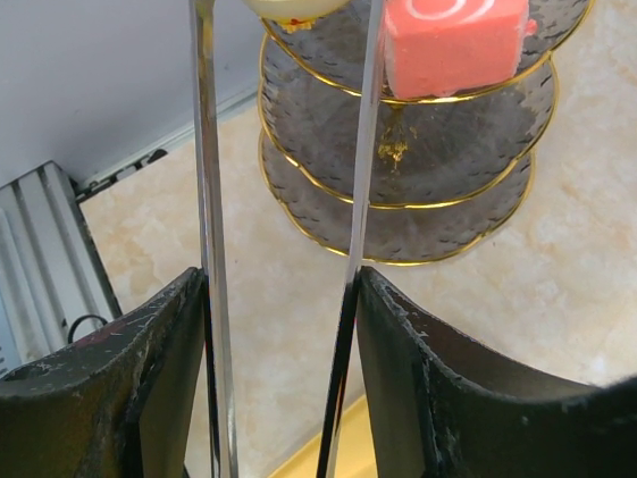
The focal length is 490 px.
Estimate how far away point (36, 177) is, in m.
0.51
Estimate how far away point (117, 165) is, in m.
0.54
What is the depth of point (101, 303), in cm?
44.2
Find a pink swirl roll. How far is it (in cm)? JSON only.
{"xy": [454, 28], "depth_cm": 19.0}
